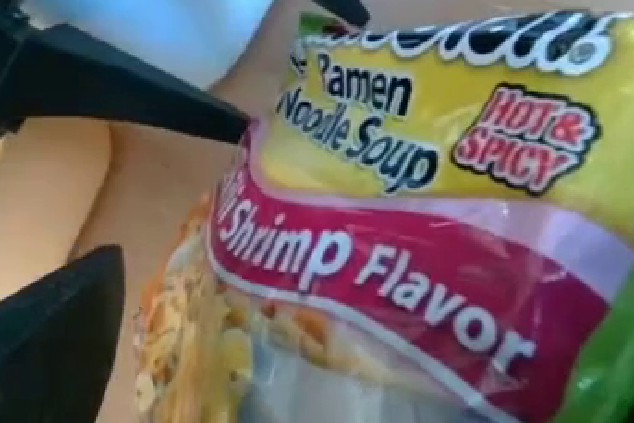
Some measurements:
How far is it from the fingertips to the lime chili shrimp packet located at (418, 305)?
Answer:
4.1 centimeters
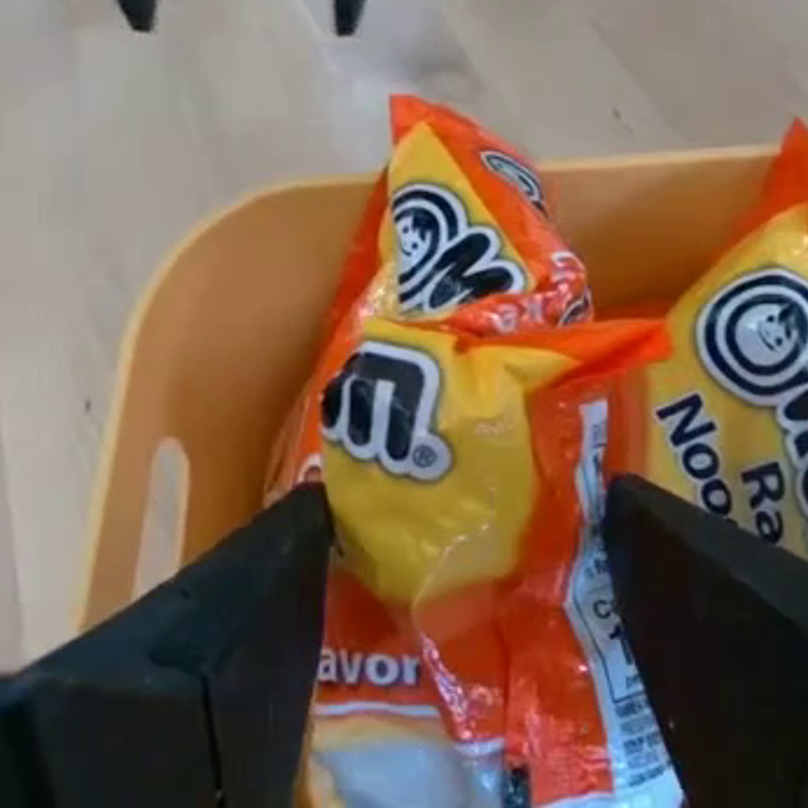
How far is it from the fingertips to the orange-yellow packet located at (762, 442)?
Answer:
5.0 centimeters
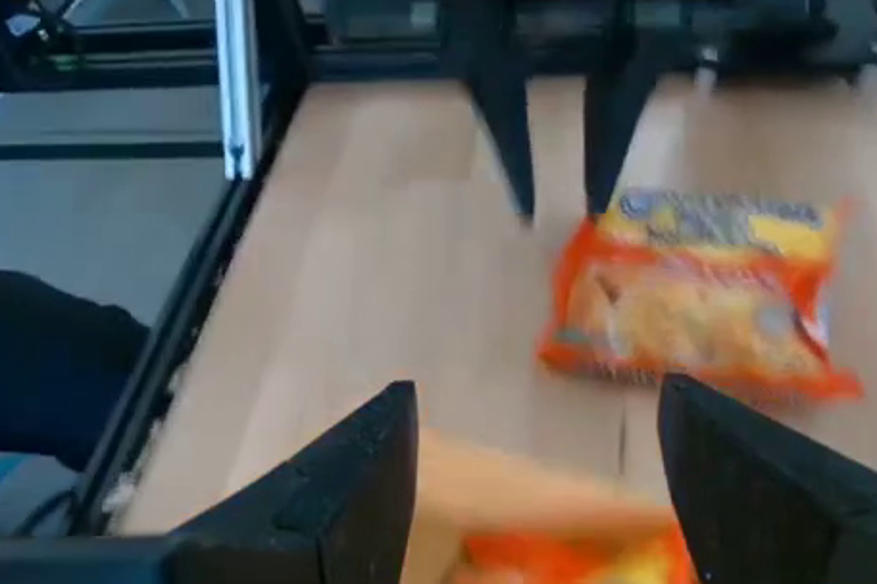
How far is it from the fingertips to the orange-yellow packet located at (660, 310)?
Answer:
21.1 centimeters
